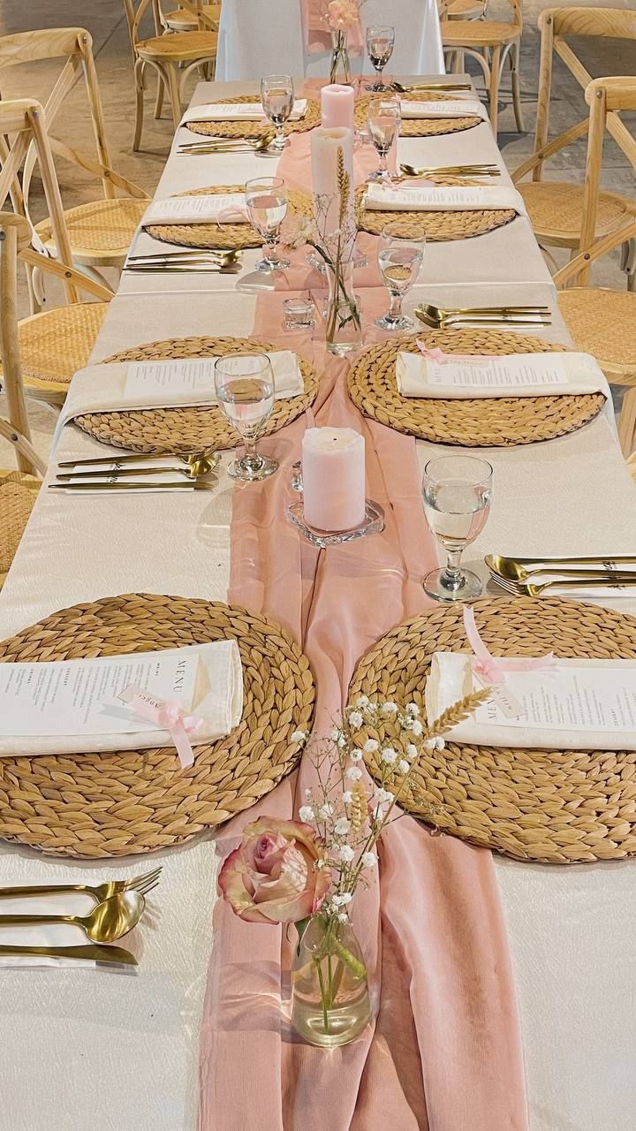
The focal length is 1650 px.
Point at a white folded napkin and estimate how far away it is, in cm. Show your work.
Position in the image: (162, 386)
Endpoints: (67, 397), (300, 370)
Span in the image = sqrt((300 - 67)^2 + (397 - 370)^2) = 235 px
True span ≈ 33.3 cm
Distance = focal length * true span / span in the image = 1650 * 33.3 / 235 = 233.8 cm
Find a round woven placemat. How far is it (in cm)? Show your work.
Position in the image: (469, 410)
Endpoints: (349, 378), (595, 414)
Span in the image = sqrt((595 - 349)^2 + (414 - 378)^2) = 249 px
True span ≈ 34.4 cm
Distance = focal length * true span / span in the image = 1650 * 34.4 / 249 = 228.0 cm
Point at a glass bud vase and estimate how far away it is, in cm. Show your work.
Position in the image: (329, 984)
Endpoints: (327, 915), (332, 1047)
Span in the image = sqrt((332 - 327)^2 + (1047 - 915)^2) = 132 px
True span ≈ 12.2 cm
Distance = focal length * true span / span in the image = 1650 * 12.2 / 132 = 152.5 cm
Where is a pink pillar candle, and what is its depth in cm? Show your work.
Position in the image: (333, 479)
Endpoints: (332, 428), (335, 530)
Span in the image = sqrt((335 - 332)^2 + (530 - 428)^2) = 102 px
True span ≈ 12.5 cm
Distance = focal length * true span / span in the image = 1650 * 12.5 / 102 = 202.2 cm
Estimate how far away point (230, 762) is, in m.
1.73
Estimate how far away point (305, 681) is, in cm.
182.1
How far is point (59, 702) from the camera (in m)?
1.79
